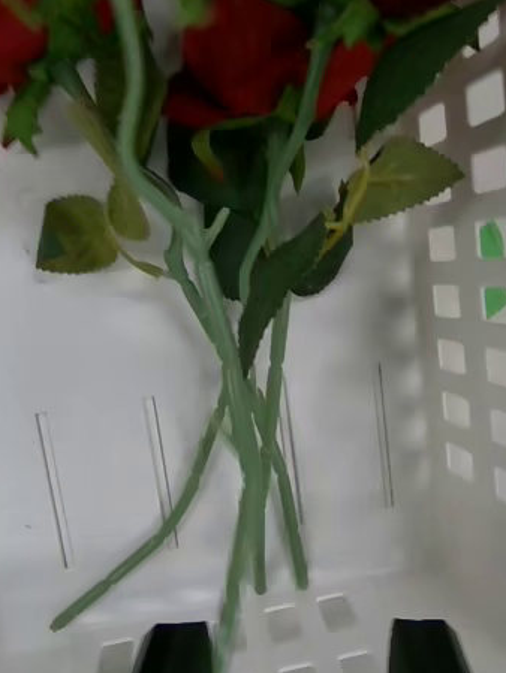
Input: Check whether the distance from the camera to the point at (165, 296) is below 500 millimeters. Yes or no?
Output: Yes.
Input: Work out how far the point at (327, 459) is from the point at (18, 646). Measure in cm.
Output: That's roughly 16.4 centimeters.
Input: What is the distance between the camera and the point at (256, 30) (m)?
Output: Roughly 0.183 meters.
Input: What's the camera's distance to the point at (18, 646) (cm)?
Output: The camera is 26.9 centimeters from the point at (18, 646).
